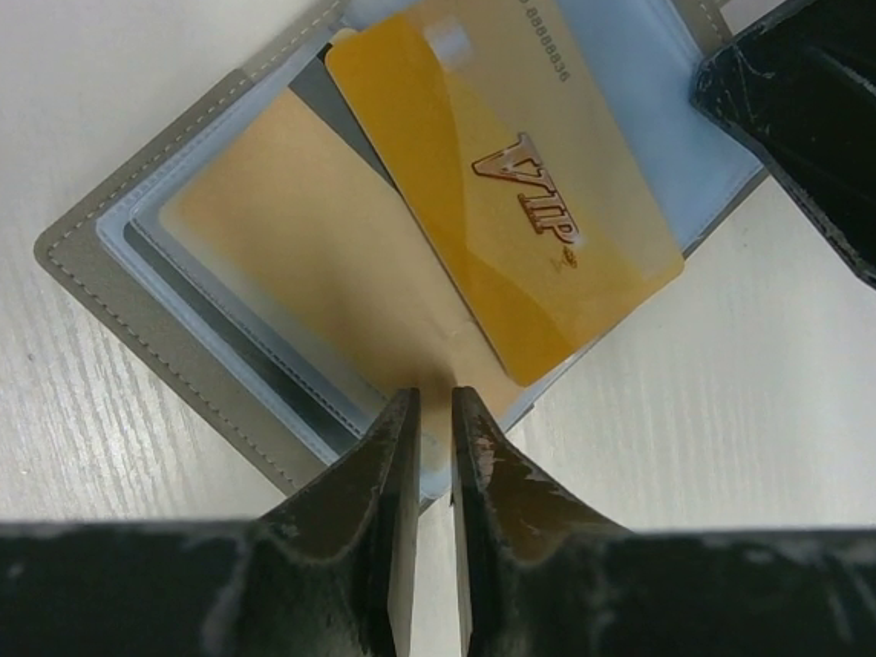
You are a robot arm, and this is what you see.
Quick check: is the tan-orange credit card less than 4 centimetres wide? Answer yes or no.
no

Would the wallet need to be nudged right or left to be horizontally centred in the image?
right

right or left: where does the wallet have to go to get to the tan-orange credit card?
right

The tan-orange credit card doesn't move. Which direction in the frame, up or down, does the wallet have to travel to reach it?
up

